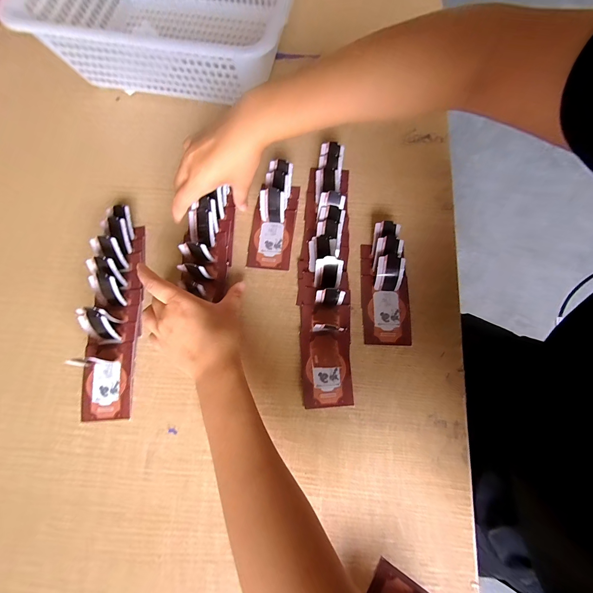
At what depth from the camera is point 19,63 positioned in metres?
0.451

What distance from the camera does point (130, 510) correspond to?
0.280m

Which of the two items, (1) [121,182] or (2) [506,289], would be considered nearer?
(1) [121,182]

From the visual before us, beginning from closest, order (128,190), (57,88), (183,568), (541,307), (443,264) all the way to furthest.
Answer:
1. (183,568)
2. (443,264)
3. (128,190)
4. (57,88)
5. (541,307)

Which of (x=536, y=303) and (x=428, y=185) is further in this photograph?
(x=536, y=303)

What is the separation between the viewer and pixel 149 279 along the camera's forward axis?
0.273 m

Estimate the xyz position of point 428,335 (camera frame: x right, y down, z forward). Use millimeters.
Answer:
(154, 46, 319)

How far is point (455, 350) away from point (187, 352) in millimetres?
291

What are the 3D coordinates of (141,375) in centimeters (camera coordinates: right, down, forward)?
(-17.8, 9.1, 31.5)

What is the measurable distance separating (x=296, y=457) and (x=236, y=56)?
45.8cm

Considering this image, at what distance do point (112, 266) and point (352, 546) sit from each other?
0.387 m

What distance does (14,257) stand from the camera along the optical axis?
1.175ft

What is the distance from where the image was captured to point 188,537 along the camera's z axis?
273 mm

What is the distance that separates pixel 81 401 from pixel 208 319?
191 mm

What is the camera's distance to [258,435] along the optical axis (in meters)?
0.218

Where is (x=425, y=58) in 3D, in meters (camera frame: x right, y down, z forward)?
(0.097, -0.179, 0.207)

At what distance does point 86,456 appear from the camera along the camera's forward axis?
0.967 ft

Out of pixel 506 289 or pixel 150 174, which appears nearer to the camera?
pixel 150 174

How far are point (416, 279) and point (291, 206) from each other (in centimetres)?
18.5

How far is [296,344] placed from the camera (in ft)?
1.056

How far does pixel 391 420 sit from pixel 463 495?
0.316ft

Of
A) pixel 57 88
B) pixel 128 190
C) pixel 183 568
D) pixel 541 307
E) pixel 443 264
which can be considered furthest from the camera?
pixel 541 307

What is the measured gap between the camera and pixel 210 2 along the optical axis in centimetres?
45.9
